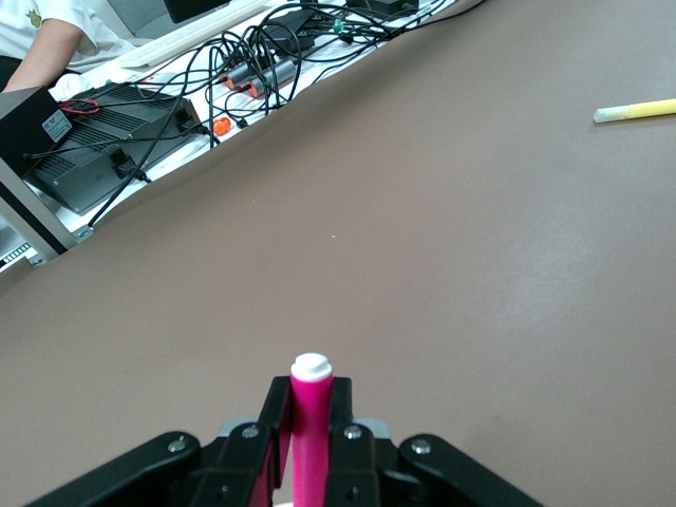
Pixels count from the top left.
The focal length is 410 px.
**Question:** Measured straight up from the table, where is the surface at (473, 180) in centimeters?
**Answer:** ~0.0 cm

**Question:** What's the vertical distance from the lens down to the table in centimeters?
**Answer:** ~29.8 cm

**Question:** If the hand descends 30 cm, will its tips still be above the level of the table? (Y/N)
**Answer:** N

